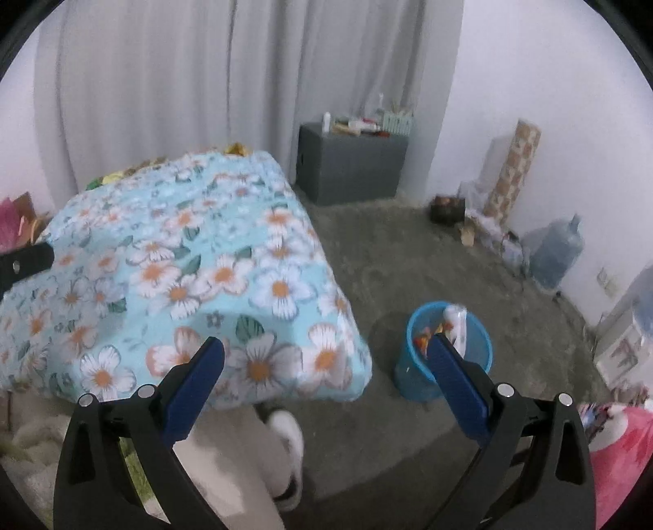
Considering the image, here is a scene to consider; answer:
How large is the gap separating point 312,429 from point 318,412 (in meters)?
0.05

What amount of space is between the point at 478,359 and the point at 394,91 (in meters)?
1.57

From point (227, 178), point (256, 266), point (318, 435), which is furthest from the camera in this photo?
point (318, 435)

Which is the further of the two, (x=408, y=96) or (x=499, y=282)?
(x=408, y=96)

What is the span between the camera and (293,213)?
36.8 cm

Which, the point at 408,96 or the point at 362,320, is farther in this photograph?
the point at 408,96

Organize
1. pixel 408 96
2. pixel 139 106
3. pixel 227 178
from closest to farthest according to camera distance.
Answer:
pixel 227 178 → pixel 139 106 → pixel 408 96

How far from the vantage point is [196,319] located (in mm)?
212

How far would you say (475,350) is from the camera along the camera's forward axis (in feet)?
1.90

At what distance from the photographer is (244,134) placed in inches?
42.35

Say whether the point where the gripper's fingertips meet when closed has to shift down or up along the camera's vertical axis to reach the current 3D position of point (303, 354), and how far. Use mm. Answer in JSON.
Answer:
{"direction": "down", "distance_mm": 39}

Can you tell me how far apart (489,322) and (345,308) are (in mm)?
896

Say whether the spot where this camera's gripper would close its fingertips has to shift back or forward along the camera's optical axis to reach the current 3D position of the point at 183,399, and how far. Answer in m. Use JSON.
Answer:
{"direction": "back", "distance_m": 0.064}

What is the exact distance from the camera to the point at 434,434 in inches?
21.86

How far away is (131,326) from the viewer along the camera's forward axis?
186 mm

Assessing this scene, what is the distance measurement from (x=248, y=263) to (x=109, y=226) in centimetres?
27.8

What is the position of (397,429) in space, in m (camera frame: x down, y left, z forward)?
(0.439, -0.200, 0.572)

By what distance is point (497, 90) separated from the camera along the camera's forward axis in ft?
3.27

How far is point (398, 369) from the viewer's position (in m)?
0.65

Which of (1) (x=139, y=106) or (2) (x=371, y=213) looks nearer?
(1) (x=139, y=106)

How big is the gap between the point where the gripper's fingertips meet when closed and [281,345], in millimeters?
97

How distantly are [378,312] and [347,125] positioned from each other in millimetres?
1023

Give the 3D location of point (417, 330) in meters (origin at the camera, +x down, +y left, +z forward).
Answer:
(0.163, -0.254, 0.640)

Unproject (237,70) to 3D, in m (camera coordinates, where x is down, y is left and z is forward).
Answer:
(-0.924, 0.404, 0.839)

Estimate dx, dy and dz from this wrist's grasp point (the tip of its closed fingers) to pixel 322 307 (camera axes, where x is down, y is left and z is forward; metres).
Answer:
(0.001, 0.003, 0.124)

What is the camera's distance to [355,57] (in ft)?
3.43

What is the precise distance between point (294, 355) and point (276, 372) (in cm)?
2.2
